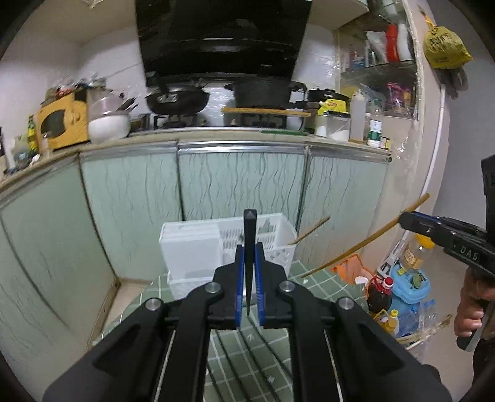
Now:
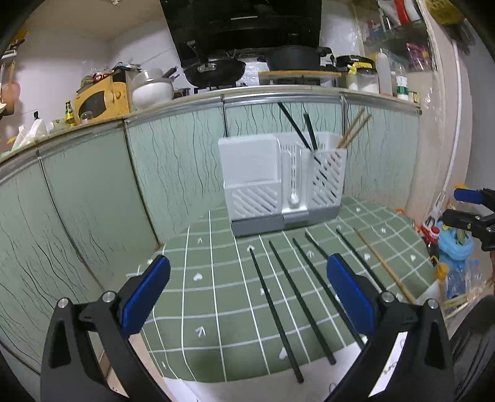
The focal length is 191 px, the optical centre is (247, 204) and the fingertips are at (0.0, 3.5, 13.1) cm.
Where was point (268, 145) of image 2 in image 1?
[209, 245]
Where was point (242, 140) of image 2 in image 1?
[184, 236]
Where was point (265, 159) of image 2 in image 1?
[207, 257]
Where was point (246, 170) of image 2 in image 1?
[188, 264]
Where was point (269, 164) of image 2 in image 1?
[211, 261]
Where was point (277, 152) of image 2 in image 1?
[219, 252]
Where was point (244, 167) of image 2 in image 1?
[186, 261]
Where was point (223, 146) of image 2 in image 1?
[164, 243]
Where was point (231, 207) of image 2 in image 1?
[175, 294]
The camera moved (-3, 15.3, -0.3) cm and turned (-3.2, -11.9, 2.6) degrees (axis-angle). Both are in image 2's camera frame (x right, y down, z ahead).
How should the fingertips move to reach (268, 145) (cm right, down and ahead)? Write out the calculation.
Same point in image 1: (209, 245)
Lens distortion: small
Without the rotation = (209, 245) rotated by (3.2, 11.9, -2.6) degrees = (251, 234)
Disparity in y = 234 − 145 = 89 px
Pixels from centre = 234 − 204 = 30 px
Depth = (focal length × move down − pixels from centre × move ahead) / disparity = (191 × 15.3 − 30 × (-0.3)) / 89 = (2922.3 − (-9)) / 89 = 2931.3 / 89 = 32.9 cm
Right of the camera ≈ 3.7 cm
Down from the camera ≈ -10.7 cm
From the fingertips = (right, down, depth) − fingertips = (3.7, -10.7, 32.9) − (0.0, 3.5, 13.1) = (3.7, -14.2, 19.8) cm
Between the fingers? no
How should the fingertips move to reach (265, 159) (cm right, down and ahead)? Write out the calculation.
Same point in image 1: (207, 257)
Lens distortion: small
Without the rotation = (207, 257) rotated by (3.2, 11.9, -2.6) degrees = (250, 246)
Disparity in y = 246 − 159 = 87 px
Pixels from centre = 246 − 204 = 42 px
Depth = (focal length × move down − pixels from centre × move ahead) / disparity = (191 × 15.3 − 42 × (-0.3)) / 87 = (2922.3 − (-12.6)) / 87 = 2934.9 / 87 = 33.7 cm
Right of the camera ≈ 3.3 cm
Down from the camera ≈ -8.3 cm
From the fingertips = (right, down, depth) − fingertips = (3.3, -8.3, 33.7) − (0.0, 3.5, 13.1) = (3.3, -11.8, 20.6) cm
Between the fingers? no
